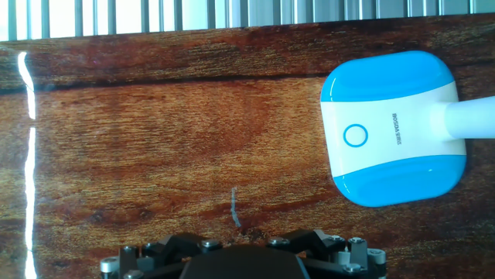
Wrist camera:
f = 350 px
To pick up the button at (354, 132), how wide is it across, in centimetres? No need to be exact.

3

